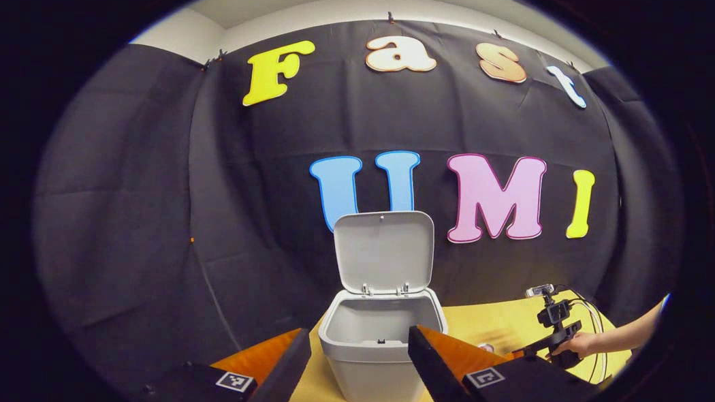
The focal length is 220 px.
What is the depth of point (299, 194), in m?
0.71
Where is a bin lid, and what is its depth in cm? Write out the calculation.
Location: (383, 240)
Opposite edges: (336, 255), (433, 250)
Span in pixels = sqrt((433 - 336)**2 + (255 - 250)**2) = 97 px
Real span ~ 20.1 cm
Depth = focal length * real span / span in pixels = 220 * 20.1 / 97 = 45.6 cm
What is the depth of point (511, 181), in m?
0.54
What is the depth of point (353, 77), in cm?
54.0
